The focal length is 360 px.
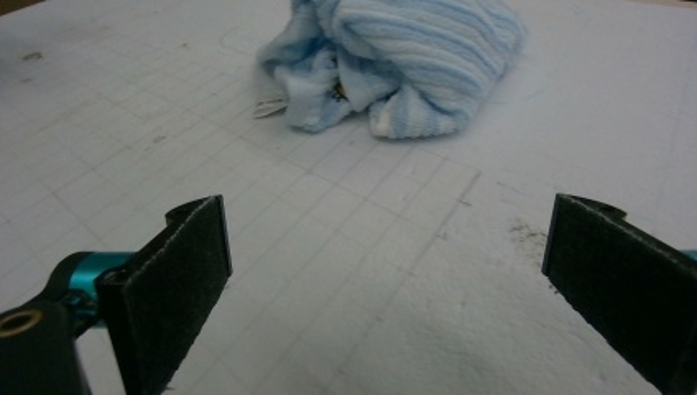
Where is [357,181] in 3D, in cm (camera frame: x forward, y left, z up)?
(19.0, -0.6, 0.9)

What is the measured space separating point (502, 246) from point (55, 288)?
0.152 metres

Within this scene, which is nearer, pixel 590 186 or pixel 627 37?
pixel 590 186

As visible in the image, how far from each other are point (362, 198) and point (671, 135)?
6.72 inches

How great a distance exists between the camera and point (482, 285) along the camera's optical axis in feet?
0.474

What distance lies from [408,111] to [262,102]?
0.353ft

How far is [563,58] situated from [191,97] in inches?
10.66

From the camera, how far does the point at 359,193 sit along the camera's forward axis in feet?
0.604

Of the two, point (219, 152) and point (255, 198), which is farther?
point (219, 152)

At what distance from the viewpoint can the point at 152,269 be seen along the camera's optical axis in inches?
2.52

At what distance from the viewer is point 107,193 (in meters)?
0.202

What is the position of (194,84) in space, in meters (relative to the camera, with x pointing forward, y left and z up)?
(0.276, 0.118, 0.088)

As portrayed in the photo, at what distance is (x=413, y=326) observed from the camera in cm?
13.6

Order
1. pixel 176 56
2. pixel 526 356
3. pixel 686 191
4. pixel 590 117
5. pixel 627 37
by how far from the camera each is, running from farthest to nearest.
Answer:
pixel 176 56
pixel 627 37
pixel 590 117
pixel 686 191
pixel 526 356

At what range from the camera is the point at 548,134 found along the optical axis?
0.201 meters

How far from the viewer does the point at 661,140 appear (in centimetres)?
18.9

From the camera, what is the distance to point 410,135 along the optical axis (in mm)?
203
